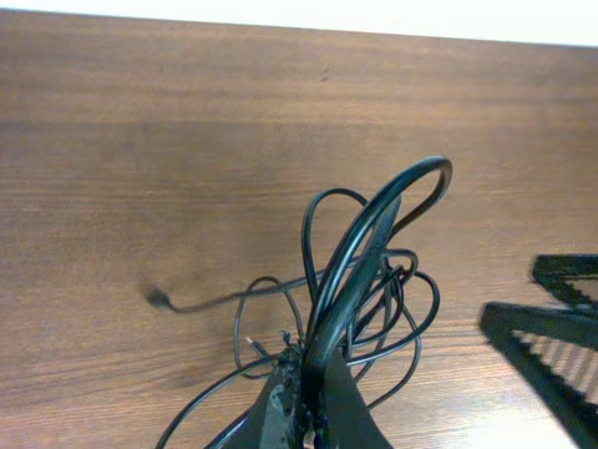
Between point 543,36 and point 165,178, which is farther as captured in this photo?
point 543,36

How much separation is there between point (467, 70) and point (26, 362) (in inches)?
23.55

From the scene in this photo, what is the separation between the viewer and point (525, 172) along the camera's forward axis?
0.496 meters

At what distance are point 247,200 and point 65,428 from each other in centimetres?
25.5

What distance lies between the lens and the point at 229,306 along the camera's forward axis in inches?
15.45

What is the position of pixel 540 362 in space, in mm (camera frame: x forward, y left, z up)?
(161, -100, -57)

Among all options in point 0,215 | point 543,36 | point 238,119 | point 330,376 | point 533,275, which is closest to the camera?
point 330,376

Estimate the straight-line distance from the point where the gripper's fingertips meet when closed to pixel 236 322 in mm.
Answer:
304

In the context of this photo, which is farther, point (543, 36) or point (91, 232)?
point (543, 36)

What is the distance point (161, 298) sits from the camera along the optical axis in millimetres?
386

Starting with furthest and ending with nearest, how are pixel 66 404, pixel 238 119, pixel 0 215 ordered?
1. pixel 238 119
2. pixel 0 215
3. pixel 66 404

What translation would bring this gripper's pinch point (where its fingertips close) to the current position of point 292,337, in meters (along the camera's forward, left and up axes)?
(0.294, 0.010, -0.074)

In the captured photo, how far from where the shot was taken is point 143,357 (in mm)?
367

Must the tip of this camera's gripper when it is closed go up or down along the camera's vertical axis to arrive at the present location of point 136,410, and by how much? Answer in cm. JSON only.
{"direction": "down", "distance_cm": 12.6}

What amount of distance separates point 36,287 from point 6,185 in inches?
4.29

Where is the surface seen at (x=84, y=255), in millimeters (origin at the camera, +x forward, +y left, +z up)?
(391, 202, -29)

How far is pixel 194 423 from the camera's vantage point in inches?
13.95

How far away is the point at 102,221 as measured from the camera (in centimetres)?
40.4

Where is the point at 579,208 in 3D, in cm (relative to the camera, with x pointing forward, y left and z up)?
(48.9, -35.5, 2.0)

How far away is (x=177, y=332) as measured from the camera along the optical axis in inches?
14.87

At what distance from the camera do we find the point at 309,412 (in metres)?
0.069

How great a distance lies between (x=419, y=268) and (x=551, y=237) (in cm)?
18.0

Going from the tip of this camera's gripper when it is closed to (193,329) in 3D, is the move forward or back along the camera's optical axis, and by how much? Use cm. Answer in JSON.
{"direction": "forward", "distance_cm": 28.5}

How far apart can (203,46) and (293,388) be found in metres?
0.498

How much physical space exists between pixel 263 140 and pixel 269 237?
4.54 inches

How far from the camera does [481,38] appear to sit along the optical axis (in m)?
0.566

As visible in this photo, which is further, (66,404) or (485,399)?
(485,399)
